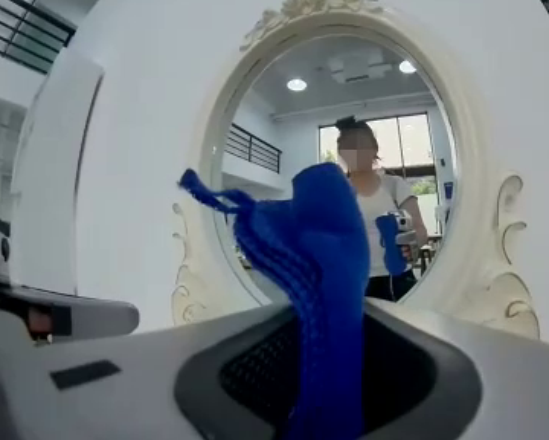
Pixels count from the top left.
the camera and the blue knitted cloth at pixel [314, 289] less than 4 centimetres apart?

no

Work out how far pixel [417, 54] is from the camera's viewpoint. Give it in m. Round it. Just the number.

0.25

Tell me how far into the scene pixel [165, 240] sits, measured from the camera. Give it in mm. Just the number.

514

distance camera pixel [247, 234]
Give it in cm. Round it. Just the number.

11

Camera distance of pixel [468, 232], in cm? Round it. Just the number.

22

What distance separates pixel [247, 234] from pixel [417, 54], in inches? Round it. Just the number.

15

